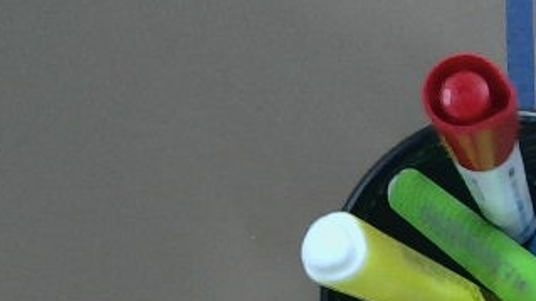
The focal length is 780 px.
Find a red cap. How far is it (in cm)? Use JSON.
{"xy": [469, 98], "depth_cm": 14.0}
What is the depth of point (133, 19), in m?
0.281
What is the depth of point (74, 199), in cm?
27.7
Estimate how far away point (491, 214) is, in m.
0.207
